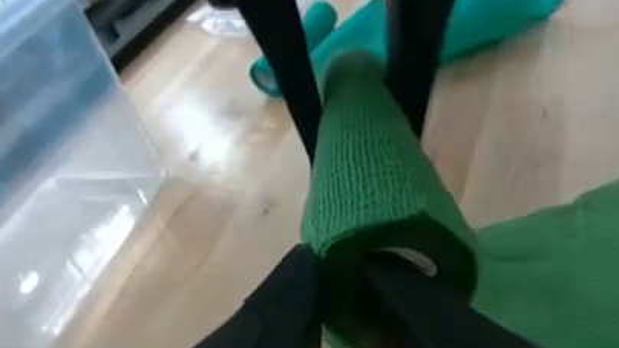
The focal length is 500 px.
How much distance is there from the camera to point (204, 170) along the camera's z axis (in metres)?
0.362

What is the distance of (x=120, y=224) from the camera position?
1.076ft

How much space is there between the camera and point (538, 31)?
36.1 centimetres

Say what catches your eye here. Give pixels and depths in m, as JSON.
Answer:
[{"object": "green bandage roll", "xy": [382, 189], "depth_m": 0.100}]

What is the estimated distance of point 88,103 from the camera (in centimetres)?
29.6

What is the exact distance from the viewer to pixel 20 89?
248 mm

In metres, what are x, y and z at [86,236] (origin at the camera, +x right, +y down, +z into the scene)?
(-0.139, 0.039, 0.300)

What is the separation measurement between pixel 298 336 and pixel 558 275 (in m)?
0.190

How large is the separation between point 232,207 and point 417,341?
0.264 metres

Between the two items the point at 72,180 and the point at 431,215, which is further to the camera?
the point at 72,180

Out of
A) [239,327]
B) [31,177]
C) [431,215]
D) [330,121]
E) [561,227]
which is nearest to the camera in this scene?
[239,327]

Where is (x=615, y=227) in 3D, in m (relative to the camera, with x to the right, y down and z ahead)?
(0.136, 0.024, 0.227)

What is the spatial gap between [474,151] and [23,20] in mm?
249

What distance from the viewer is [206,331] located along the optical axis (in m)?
0.254

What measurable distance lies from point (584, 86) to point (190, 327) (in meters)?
0.267

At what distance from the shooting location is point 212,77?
0.473m

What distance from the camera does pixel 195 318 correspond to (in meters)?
0.263

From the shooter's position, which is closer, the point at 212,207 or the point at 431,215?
the point at 431,215
